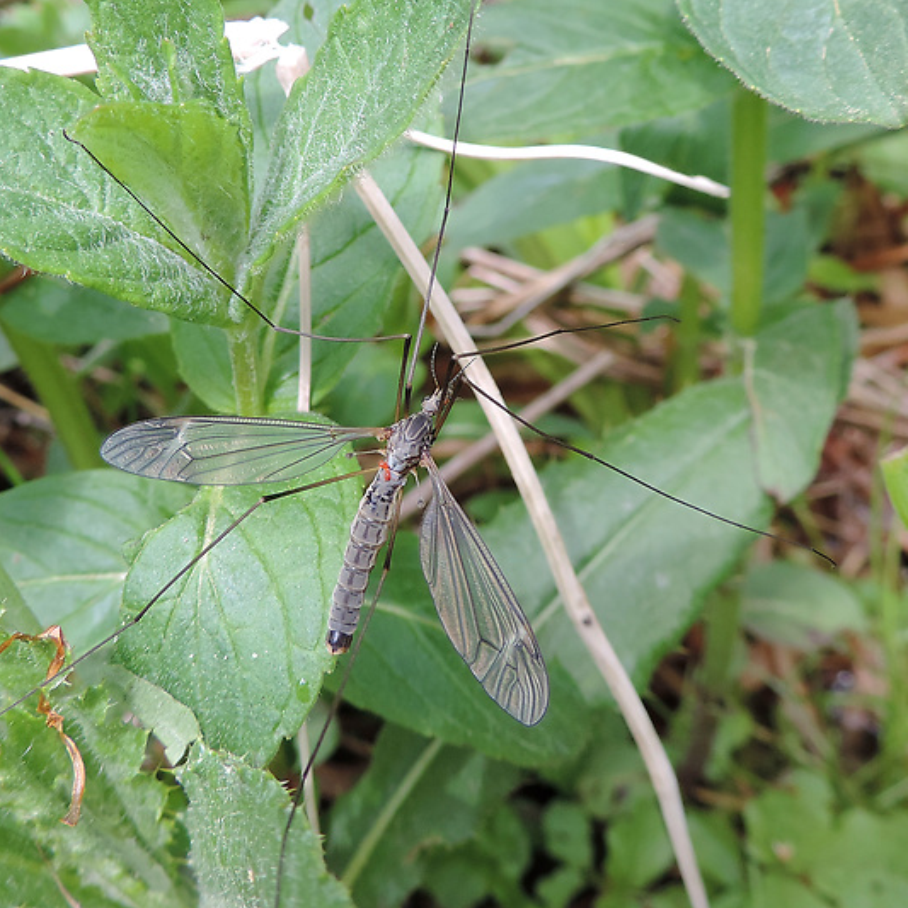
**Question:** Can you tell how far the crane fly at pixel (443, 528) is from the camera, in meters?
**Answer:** Estimated at 0.095 meters.

